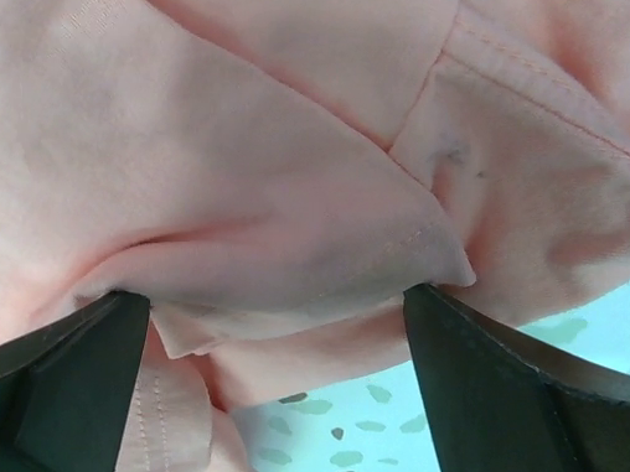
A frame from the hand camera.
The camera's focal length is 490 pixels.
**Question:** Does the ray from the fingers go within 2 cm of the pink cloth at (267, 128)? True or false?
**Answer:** false

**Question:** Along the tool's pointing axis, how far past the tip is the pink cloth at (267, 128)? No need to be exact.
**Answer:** 2 cm

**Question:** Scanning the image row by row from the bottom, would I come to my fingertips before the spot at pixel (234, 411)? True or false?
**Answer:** false

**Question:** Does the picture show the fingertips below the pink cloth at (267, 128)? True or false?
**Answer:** true

